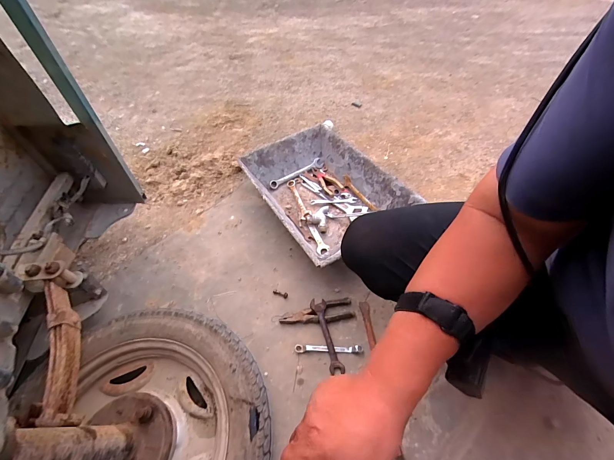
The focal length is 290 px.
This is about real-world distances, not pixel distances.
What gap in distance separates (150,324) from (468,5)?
2.162 meters

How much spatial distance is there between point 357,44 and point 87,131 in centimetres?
139.3

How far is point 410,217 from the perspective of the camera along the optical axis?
454mm

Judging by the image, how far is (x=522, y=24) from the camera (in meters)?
1.437

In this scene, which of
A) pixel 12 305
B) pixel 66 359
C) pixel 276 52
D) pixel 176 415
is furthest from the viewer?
pixel 276 52

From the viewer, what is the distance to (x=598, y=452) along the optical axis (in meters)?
0.485

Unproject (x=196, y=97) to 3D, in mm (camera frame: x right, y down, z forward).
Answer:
(-515, -617, 1336)

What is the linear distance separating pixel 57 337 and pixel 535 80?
1.691m

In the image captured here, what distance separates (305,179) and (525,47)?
1.309 metres

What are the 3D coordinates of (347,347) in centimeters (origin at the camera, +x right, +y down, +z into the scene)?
(8.7, 25.2, 61.4)

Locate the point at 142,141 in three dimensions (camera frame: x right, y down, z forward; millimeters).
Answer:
(-661, -355, 1150)

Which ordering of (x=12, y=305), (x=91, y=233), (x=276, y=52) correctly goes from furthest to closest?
1. (x=276, y=52)
2. (x=91, y=233)
3. (x=12, y=305)

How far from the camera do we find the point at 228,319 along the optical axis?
65.4 cm

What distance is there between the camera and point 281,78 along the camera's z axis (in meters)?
1.404

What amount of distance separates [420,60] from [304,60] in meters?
0.564

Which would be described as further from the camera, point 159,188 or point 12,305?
point 159,188

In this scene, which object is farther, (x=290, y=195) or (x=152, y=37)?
(x=152, y=37)

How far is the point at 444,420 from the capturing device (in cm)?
53.7

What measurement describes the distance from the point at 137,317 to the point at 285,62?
4.710 ft

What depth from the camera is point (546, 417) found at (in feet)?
1.700

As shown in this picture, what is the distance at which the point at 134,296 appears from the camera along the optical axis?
0.687 metres

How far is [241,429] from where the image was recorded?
45.4 cm

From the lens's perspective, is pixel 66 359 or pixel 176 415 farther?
pixel 176 415
